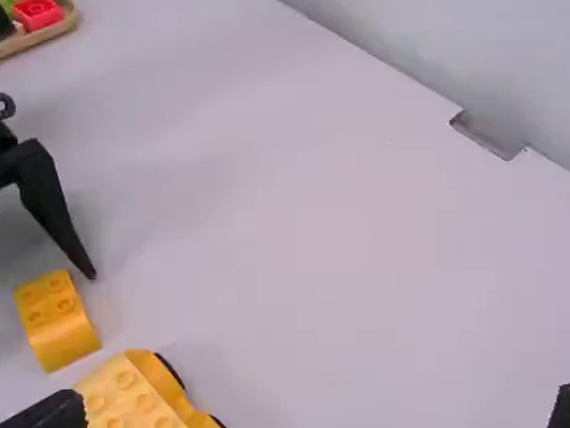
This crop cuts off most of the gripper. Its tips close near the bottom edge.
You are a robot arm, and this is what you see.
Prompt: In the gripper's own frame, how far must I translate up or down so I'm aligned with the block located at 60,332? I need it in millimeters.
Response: Go 94 millimeters down.

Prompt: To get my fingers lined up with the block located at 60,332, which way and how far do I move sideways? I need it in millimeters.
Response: 145 millimeters to the left or so.

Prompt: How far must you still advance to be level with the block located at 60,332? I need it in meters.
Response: 0.149 meters more.

